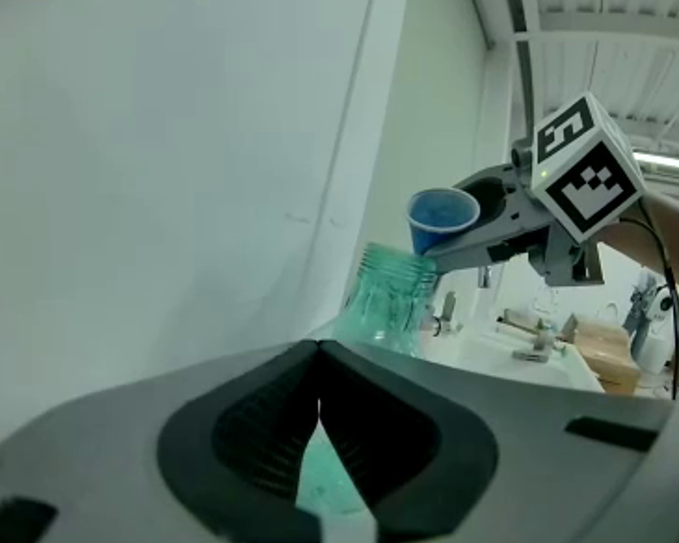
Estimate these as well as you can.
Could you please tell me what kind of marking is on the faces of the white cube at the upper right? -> Black-and-white square marker patterns
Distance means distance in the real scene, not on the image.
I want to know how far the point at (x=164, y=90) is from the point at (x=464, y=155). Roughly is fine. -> 1585 millimeters
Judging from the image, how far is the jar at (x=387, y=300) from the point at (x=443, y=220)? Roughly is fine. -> 110 millimeters
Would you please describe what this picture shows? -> Seen from just behind a dark gripper's jaws, a second grey gripper holds a blue cup near the mouth of a green-tinted clear jar, with a white wall on the left and a cluttered white counter area in the background.
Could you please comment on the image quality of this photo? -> The image is rather soft and slightly hazy, with a faint greenish tint.
